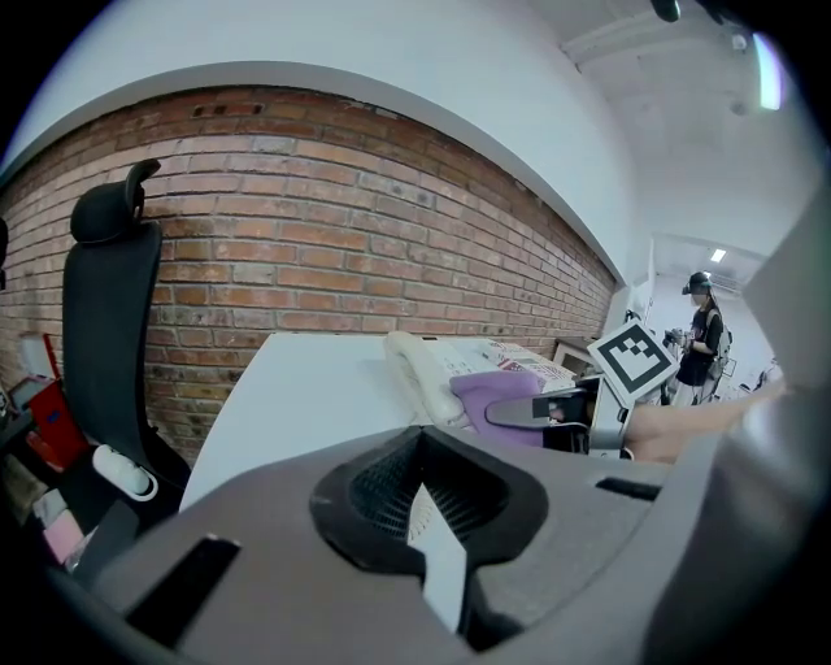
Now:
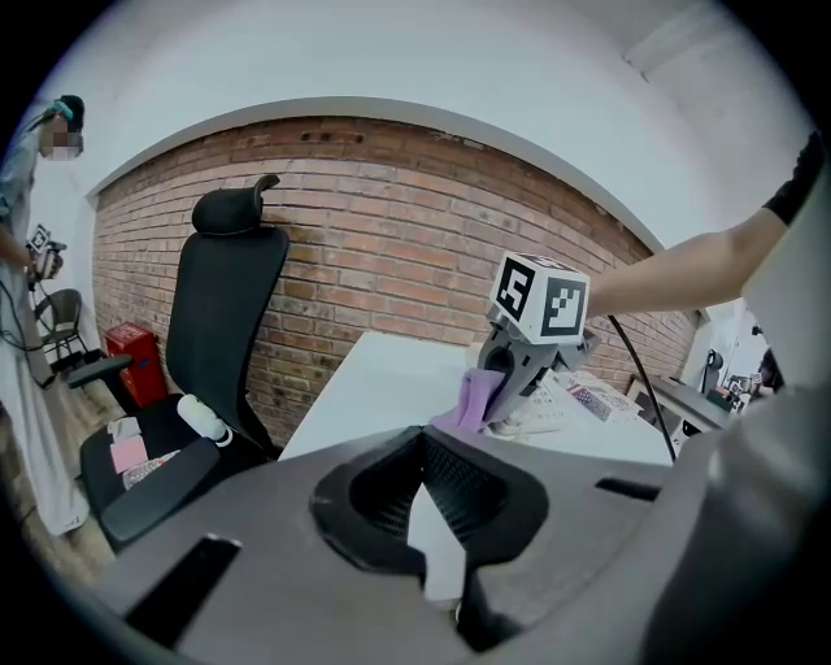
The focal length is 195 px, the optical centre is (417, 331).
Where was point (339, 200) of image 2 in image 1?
[229, 181]
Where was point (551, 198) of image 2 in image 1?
[469, 172]
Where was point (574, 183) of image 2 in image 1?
[494, 158]
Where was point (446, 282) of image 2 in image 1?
[358, 266]
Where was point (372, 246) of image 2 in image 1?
[268, 231]
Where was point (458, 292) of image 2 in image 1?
[373, 276]
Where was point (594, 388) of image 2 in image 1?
[524, 361]
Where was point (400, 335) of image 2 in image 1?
[313, 332]
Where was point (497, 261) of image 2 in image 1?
[415, 240]
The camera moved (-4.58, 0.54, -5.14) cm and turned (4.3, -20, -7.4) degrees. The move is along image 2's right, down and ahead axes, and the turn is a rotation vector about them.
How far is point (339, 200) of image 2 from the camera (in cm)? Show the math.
Same point in image 1: (229, 181)
Lens distortion: too large to triangulate
Estimated depth ≈ 52.6 cm
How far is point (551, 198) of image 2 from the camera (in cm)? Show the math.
Same point in image 1: (469, 172)
Lens distortion: too large to triangulate
Estimated depth ≈ 56.2 cm
